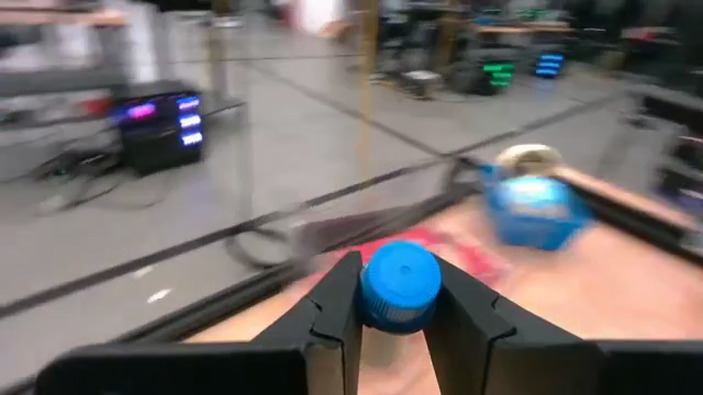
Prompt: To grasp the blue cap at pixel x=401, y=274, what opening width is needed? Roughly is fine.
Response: The real-world width of the blue cap at pixel x=401, y=274 is close to 2 centimeters.

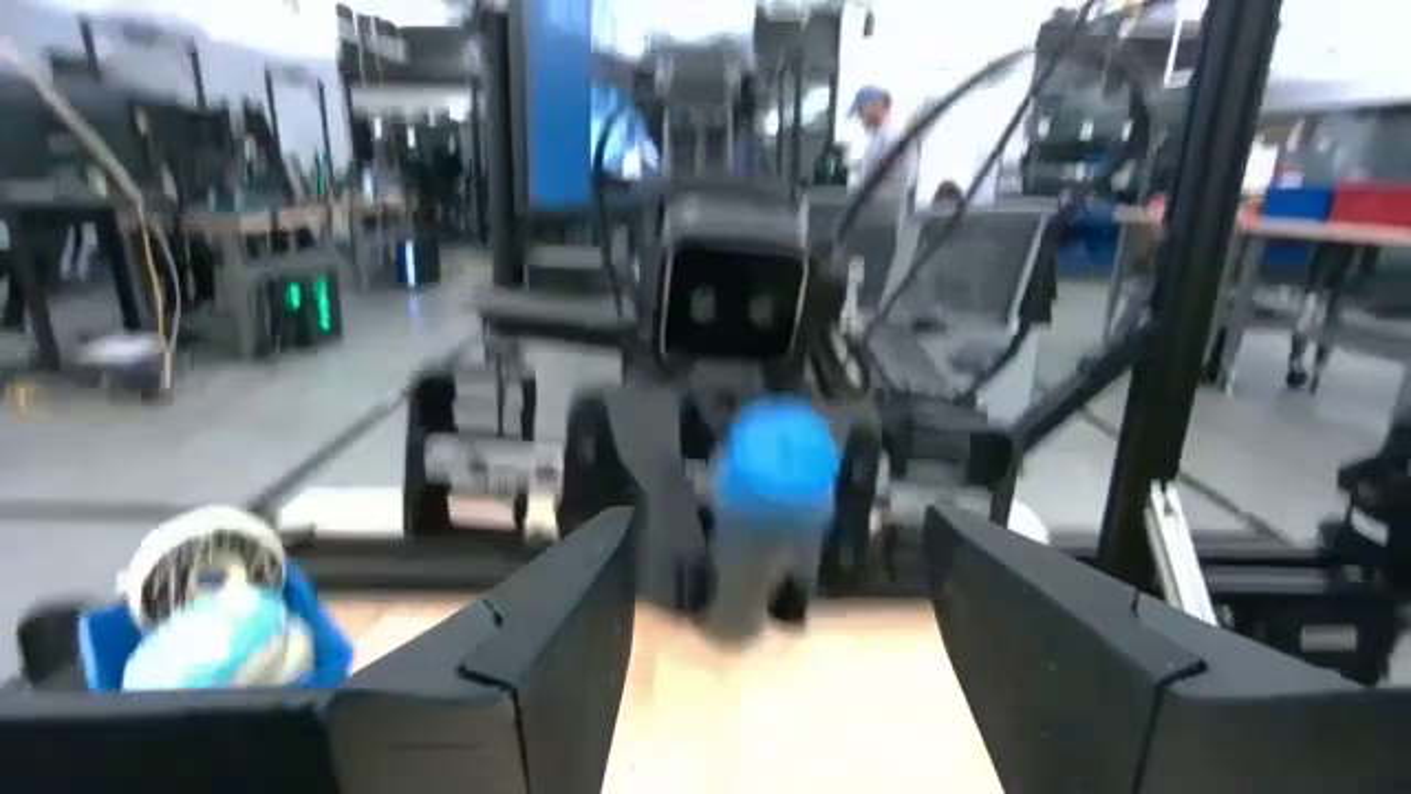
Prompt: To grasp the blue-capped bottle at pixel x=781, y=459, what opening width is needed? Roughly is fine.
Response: The real-world width of the blue-capped bottle at pixel x=781, y=459 is close to 2 centimeters.

